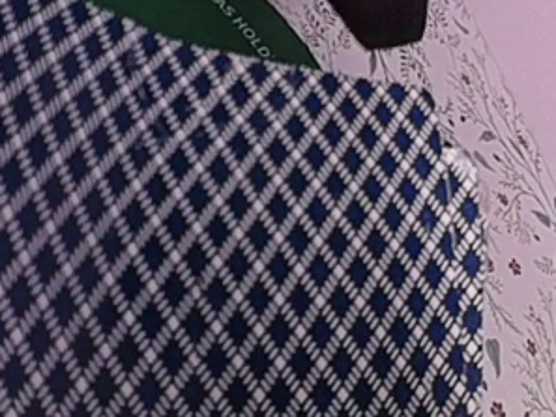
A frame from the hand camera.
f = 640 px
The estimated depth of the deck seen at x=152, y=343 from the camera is 5 centimetres.
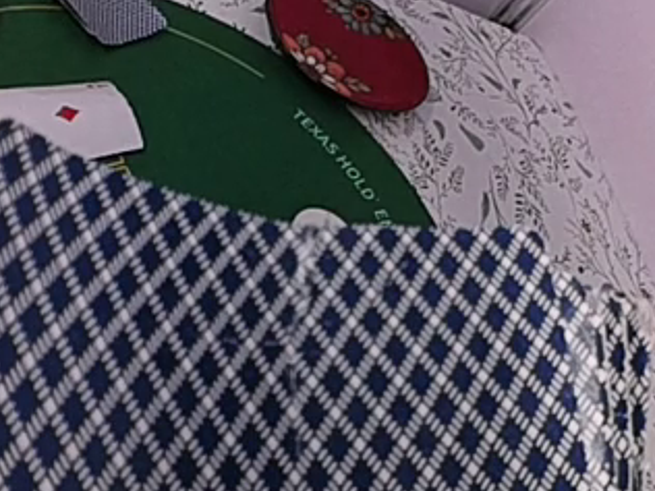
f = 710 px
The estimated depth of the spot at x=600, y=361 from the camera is 7 centimetres.
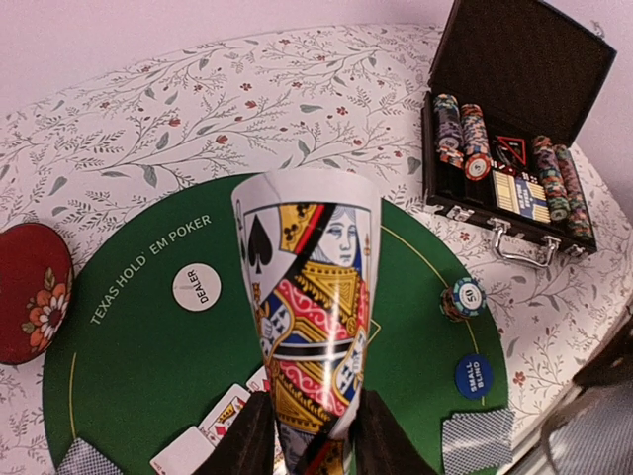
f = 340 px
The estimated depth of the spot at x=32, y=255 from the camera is 28 centimetres.
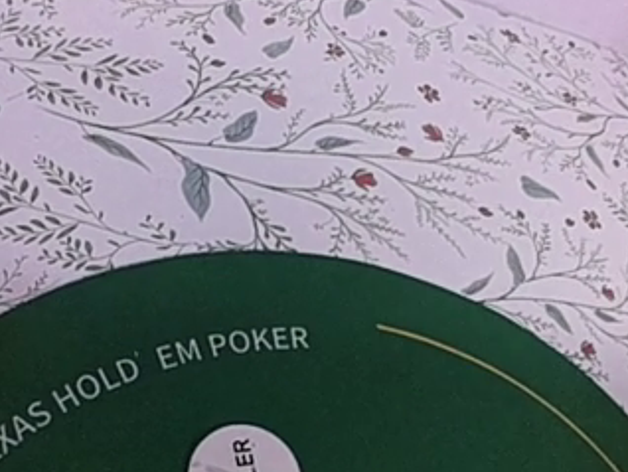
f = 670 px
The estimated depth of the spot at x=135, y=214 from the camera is 32 centimetres.
